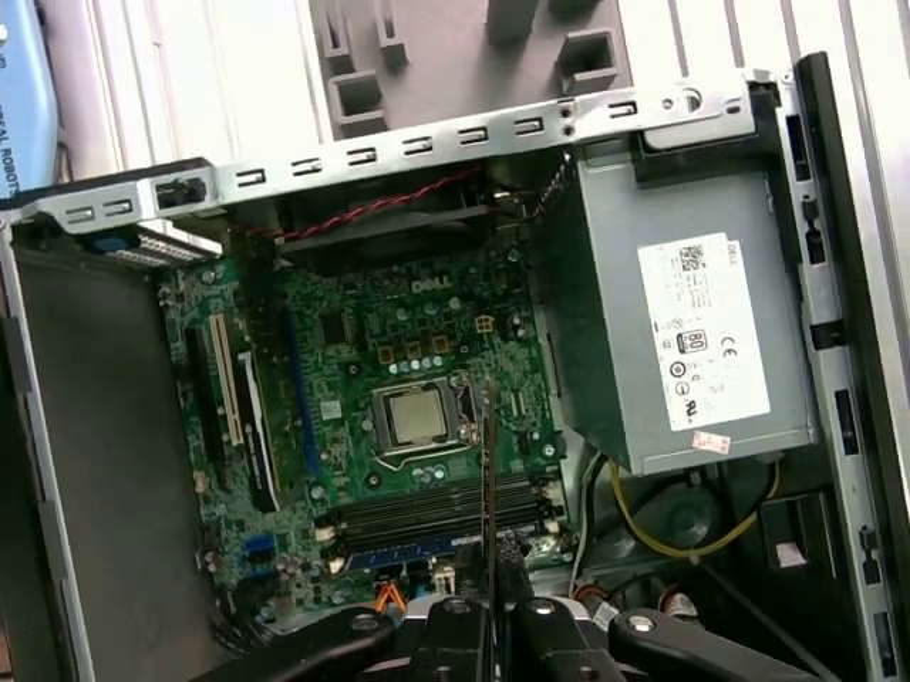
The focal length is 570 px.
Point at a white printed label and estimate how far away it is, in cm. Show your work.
Position in the image: (697, 290)
Edge pixels: (686, 239), (721, 422)
Span in the image = sqrt((721 - 686)^2 + (422 - 239)^2) = 186 px
True span ≈ 7.8 cm
Distance = focal length * true span / span in the image = 570 * 7.8 / 186 = 23.9 cm
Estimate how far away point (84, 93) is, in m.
0.386
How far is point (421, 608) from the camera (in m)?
0.120
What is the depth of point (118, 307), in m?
0.332
